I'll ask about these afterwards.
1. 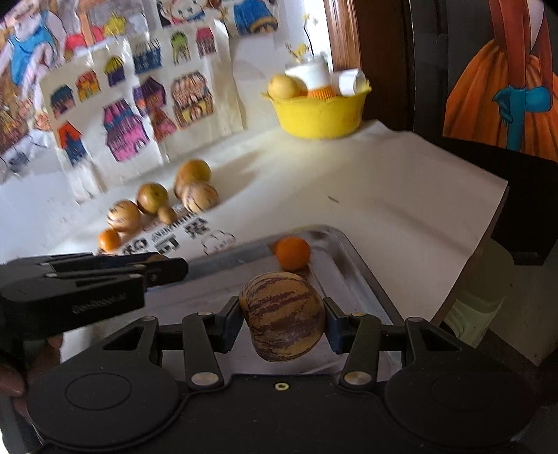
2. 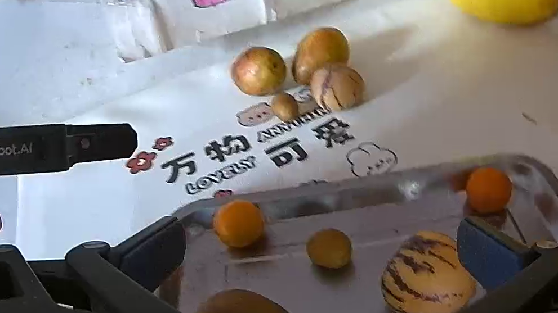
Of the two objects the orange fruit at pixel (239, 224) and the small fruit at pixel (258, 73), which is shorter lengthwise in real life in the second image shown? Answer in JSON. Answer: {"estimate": "orange fruit"}
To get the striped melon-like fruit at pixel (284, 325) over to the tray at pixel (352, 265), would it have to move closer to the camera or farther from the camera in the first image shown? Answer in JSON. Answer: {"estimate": "farther"}
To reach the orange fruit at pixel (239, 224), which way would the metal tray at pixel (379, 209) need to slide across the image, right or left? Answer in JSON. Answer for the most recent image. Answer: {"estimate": "left"}
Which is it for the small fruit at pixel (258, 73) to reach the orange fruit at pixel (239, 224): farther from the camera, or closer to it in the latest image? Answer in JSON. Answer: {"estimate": "closer"}
